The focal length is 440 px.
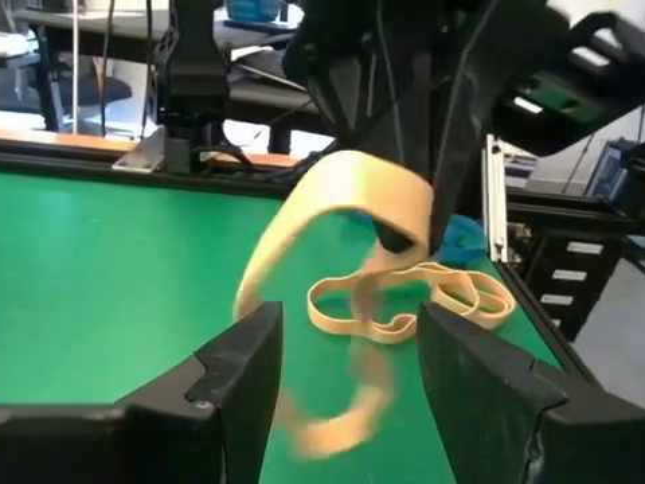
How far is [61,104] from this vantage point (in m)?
1.90

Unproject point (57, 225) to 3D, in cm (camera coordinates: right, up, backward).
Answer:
(-26.7, 1.7, -42.8)

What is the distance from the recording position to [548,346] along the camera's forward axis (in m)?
0.36

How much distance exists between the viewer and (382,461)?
249mm

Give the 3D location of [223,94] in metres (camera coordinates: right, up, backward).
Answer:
(-0.113, 0.168, -0.497)

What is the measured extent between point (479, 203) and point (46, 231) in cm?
47.8

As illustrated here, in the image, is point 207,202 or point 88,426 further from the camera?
point 207,202

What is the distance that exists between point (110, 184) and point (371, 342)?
1.248ft

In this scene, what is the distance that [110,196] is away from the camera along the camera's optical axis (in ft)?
1.62

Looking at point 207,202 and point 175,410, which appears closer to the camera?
point 175,410

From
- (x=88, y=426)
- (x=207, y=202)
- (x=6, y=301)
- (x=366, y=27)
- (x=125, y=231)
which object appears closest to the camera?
(x=88, y=426)

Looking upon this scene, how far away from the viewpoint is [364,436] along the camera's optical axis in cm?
26.1

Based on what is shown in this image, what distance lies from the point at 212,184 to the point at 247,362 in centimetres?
48.8

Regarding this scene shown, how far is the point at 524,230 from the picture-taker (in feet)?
1.89

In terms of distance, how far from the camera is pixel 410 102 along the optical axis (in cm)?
11.5

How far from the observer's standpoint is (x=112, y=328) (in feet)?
1.03

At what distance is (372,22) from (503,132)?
8.7 cm

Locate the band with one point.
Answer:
[343,202]
